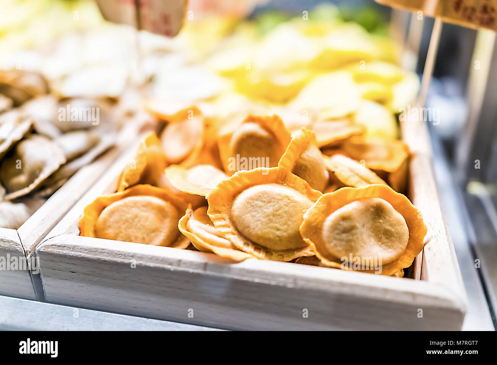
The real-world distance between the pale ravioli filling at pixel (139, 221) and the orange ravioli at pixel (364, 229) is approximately twelve centimetres.
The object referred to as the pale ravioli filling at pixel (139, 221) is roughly four centimetres long.
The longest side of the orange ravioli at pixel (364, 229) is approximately six centimetres.
